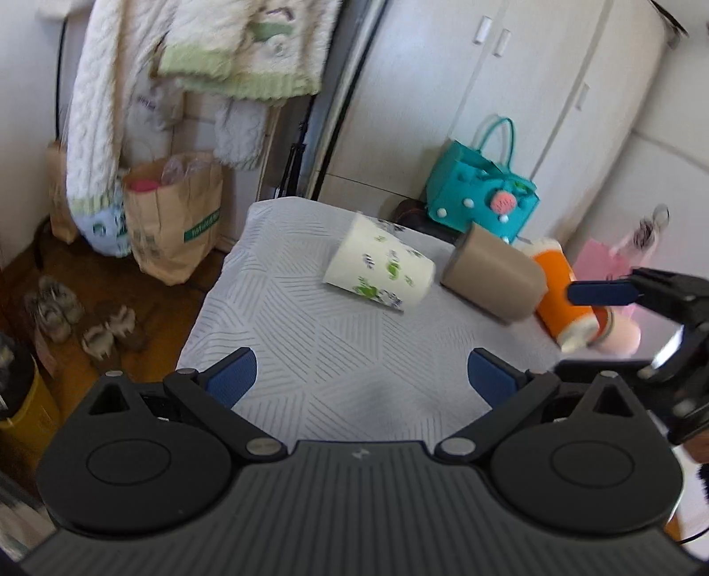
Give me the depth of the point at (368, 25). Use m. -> Approximately 0.696 m.
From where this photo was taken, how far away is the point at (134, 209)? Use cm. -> That's 73.0 cm.
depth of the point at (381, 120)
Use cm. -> 88.4 cm, roughly.
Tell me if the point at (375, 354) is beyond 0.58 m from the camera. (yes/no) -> no
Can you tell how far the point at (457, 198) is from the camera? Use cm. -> Roughly 84.9 cm.
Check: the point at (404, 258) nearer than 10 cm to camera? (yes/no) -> no
